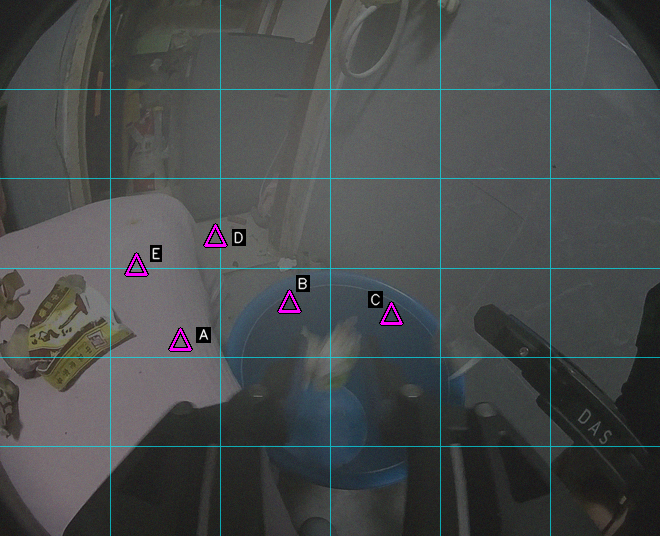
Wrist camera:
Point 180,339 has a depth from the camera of 12.3 cm.
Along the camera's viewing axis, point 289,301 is 31.6 cm out.
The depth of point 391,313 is 35.1 cm.
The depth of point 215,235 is 102.1 cm.
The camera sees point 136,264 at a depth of 15.1 cm.
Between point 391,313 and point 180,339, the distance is 28.6 cm.
